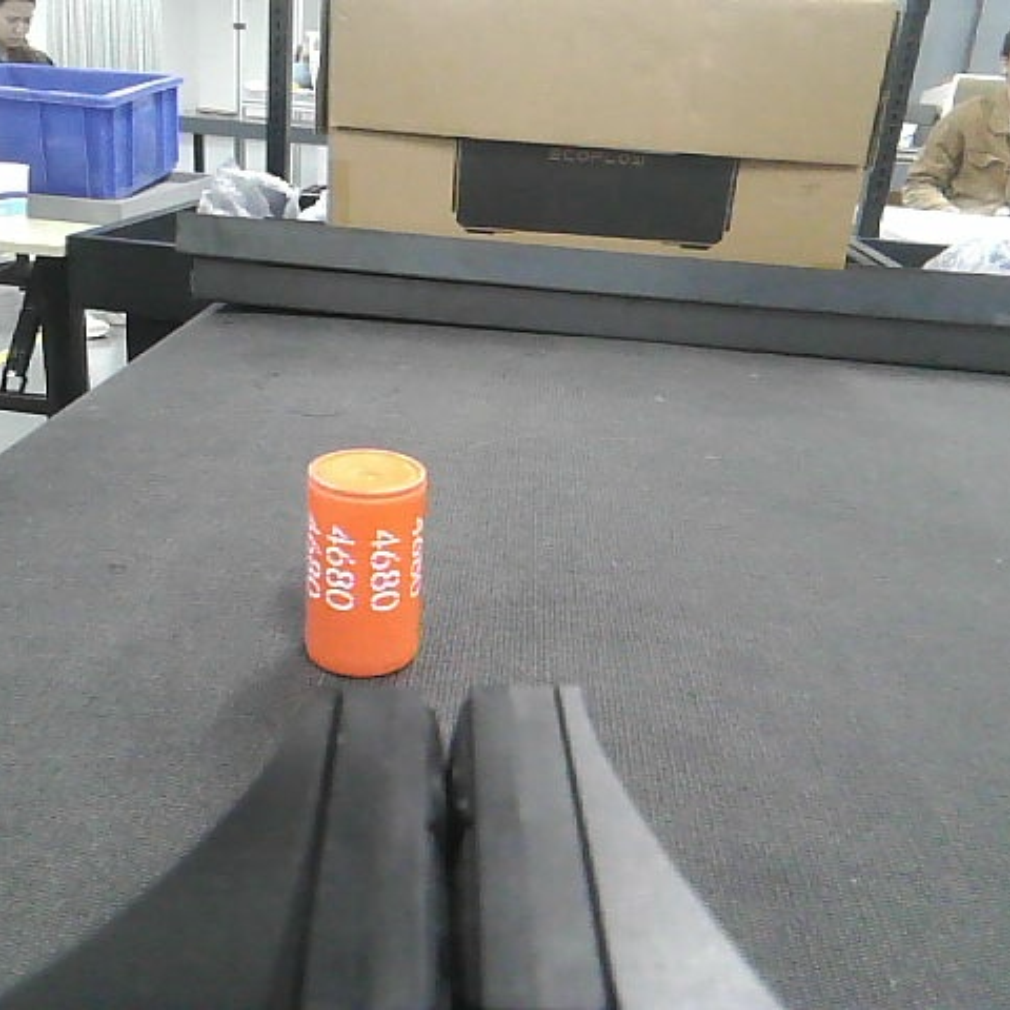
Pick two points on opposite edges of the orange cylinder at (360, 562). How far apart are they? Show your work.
Physical span ≈ 4.4 cm
Edges: (306, 562), (423, 562)
Apparent span = 423 - 306 = 117 px
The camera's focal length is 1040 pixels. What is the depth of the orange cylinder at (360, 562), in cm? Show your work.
Depth = focal length × physical span / apparent span = 1040 × 4.4 / 117 = 39.1 cm
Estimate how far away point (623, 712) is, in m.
0.388
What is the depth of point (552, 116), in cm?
85.8
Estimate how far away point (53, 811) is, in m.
0.322
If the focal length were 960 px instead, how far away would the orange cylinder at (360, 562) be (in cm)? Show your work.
Depth = focal length × physical span / apparent span = 960 × 4.4 / 117 = 36.1 cm
